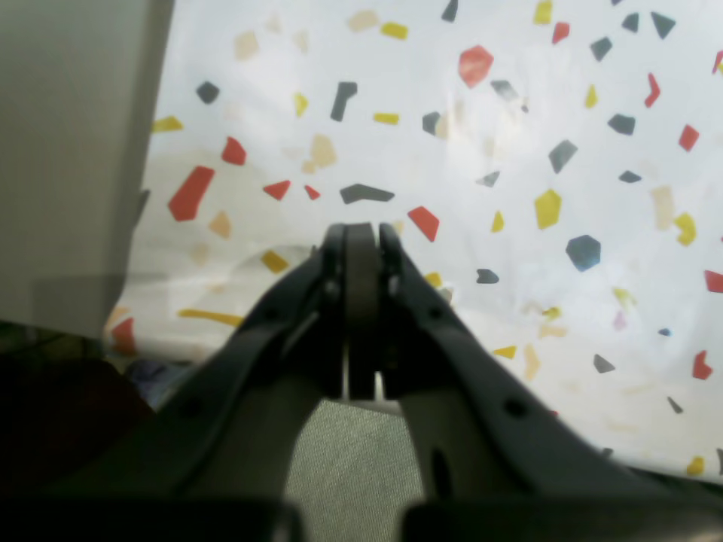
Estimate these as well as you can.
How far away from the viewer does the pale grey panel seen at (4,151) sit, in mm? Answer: 146 millimetres.
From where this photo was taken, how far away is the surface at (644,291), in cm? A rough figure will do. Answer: 17 centimetres.
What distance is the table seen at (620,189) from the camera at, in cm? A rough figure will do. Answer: 16 centimetres.
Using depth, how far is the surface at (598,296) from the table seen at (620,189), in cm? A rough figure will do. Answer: 4 centimetres.
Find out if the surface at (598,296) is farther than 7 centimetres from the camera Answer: Yep.
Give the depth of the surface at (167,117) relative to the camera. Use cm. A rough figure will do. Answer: 14 centimetres.
